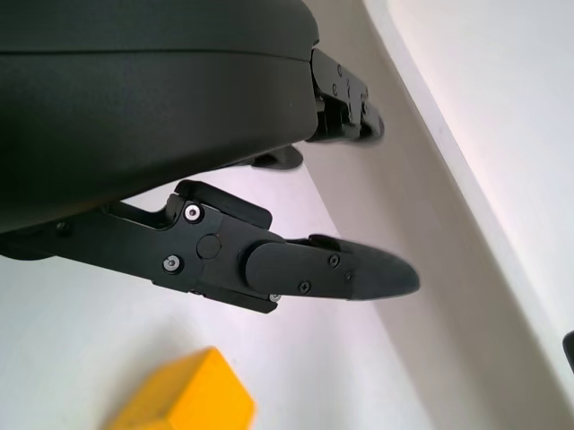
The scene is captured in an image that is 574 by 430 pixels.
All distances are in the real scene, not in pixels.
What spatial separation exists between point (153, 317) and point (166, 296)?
0.059 ft

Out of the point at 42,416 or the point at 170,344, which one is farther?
the point at 170,344

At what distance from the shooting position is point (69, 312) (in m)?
0.171

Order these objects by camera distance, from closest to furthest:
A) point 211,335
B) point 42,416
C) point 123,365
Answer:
point 42,416
point 123,365
point 211,335

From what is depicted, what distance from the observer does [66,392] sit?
0.504 feet

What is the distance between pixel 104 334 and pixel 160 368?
0.036 metres

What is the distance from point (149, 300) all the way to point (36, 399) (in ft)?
0.255

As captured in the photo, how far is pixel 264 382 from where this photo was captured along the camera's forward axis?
26.8cm

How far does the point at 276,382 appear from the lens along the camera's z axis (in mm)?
280

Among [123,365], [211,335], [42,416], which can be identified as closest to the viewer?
[42,416]

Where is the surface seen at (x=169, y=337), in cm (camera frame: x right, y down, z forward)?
(-7.2, 7.7, 21.5)

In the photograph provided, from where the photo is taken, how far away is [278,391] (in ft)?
0.909

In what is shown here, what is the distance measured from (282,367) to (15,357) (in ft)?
0.644

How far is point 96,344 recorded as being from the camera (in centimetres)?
17.5

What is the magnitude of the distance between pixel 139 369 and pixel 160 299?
0.146 feet

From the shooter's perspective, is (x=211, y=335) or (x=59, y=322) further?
(x=211, y=335)

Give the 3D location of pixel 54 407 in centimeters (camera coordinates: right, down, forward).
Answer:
(-9.8, 8.2, 14.7)

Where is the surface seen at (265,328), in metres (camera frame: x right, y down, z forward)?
(-0.017, 0.099, 0.298)

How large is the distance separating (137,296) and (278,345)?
139mm

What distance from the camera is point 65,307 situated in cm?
17.1

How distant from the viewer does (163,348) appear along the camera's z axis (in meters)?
0.207

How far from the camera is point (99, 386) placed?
0.547ft
